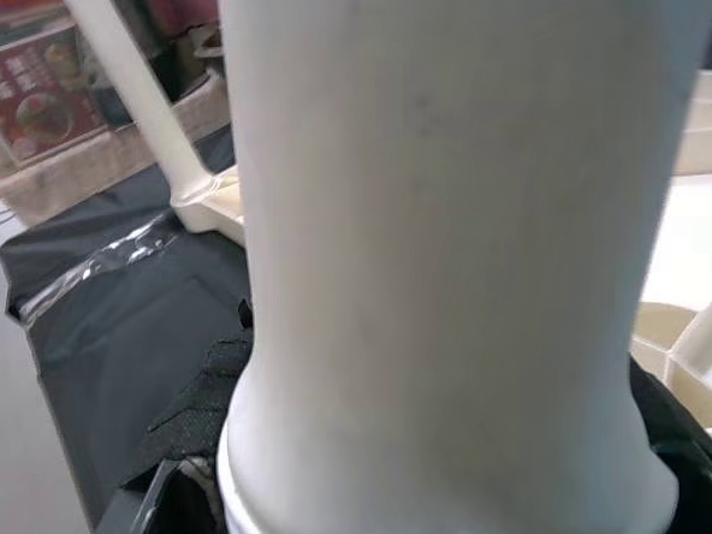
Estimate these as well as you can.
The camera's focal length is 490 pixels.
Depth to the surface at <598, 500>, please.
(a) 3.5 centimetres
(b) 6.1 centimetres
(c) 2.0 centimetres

b

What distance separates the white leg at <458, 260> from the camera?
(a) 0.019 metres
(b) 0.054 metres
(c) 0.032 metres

b

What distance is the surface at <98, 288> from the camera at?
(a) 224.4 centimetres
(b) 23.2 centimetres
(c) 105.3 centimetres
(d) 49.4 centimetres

d

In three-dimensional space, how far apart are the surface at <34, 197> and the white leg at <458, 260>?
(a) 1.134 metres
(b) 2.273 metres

a

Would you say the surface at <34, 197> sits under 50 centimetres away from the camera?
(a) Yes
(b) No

b

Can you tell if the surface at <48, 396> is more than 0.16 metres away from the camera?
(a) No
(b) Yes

b

